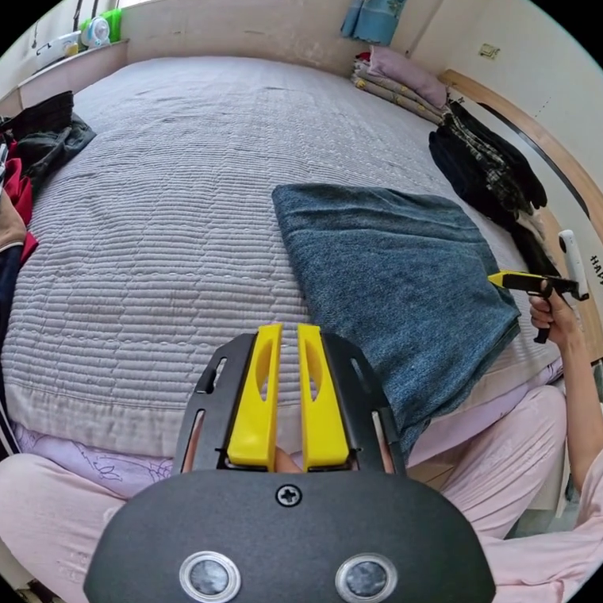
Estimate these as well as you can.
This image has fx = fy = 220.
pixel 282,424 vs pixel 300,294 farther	Pixel 300,294.
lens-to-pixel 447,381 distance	18.6 centimeters.
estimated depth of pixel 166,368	16.1 centimeters.
